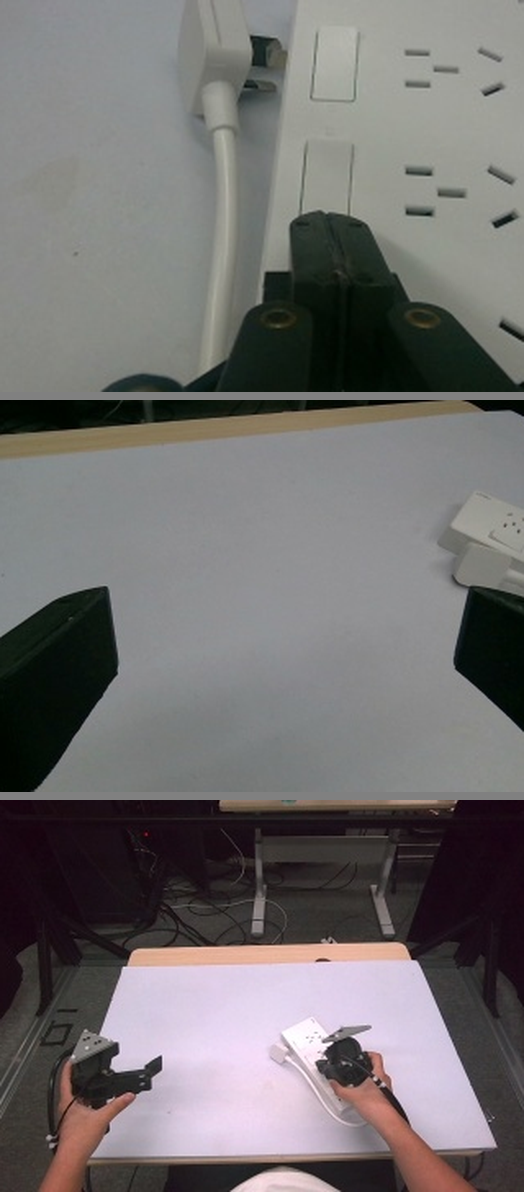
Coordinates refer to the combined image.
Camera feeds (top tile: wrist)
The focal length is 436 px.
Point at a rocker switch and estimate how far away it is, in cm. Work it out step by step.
Location: (326, 181)
Opposite edges: (304, 176), (350, 178)
Size in pixels = √((350 − 304)² + (178 − 176)²) = 46 px
Physical size ≈ 1.3 cm
Distance = focal length × physical size ÷ size in pixels = 436 × 1.3 ÷ 46 = 12.3 cm
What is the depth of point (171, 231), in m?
0.150
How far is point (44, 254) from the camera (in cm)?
14.9
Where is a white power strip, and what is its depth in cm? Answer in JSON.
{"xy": [453, 134], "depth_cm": 12.9}
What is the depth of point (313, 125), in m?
0.133
